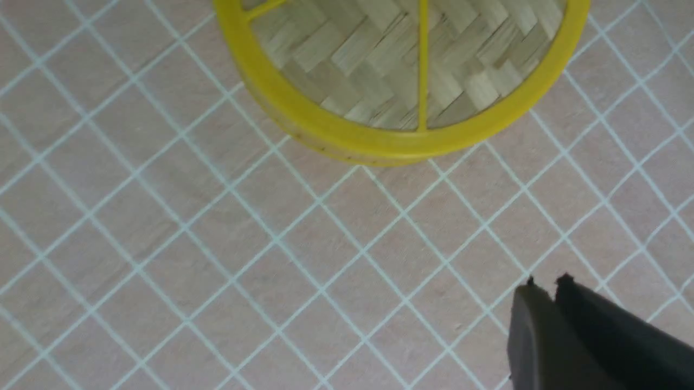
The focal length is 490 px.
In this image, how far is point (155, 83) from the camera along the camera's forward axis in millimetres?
339

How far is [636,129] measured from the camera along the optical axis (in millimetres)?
378

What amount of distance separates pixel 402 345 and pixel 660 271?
21.0cm

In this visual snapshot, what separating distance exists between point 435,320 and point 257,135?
0.188 metres

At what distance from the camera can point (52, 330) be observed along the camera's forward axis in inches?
13.25

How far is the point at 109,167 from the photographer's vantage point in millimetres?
337

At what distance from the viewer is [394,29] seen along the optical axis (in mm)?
283

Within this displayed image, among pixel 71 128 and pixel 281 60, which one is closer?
pixel 281 60

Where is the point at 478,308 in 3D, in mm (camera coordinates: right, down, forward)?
(97, 82, 368)

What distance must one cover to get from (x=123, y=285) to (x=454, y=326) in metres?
0.238

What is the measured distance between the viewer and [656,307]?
0.384 meters

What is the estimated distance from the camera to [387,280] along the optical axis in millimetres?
360

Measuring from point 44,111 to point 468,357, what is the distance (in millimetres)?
346

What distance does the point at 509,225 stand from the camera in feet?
1.210

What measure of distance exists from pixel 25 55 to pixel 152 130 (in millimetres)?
96

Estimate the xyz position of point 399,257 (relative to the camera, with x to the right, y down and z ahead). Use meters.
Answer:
(0.037, 0.043, 0.361)

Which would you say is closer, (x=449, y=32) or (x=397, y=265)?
(x=449, y=32)

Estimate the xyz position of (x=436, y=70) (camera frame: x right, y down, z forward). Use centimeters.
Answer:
(5.1, -7.5, 28.6)

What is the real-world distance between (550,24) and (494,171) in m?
0.112

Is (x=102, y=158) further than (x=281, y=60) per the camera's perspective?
Yes

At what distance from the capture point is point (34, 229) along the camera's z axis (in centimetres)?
33.3
